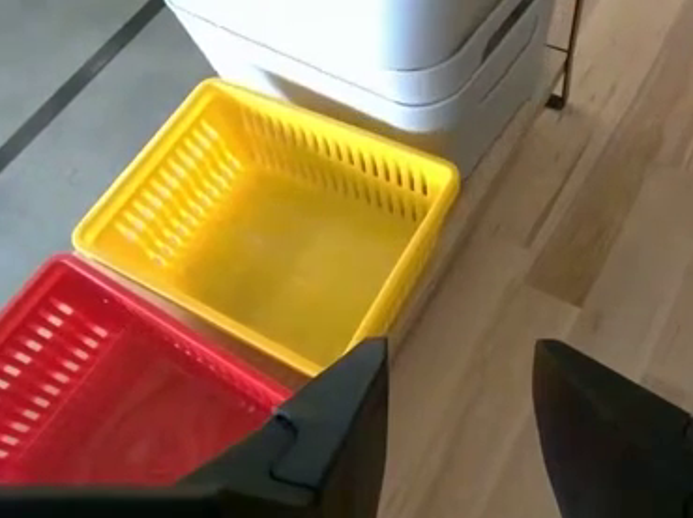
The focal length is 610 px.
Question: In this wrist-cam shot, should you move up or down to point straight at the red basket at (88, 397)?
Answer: down

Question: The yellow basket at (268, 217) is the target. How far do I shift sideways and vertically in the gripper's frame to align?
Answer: left 10.9 centimeters, then down 5.2 centimeters

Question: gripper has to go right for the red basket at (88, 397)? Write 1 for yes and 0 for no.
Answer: 0

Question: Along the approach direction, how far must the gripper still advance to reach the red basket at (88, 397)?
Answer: 20.5 centimeters

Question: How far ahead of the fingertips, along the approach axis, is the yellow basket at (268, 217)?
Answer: 28.9 centimeters

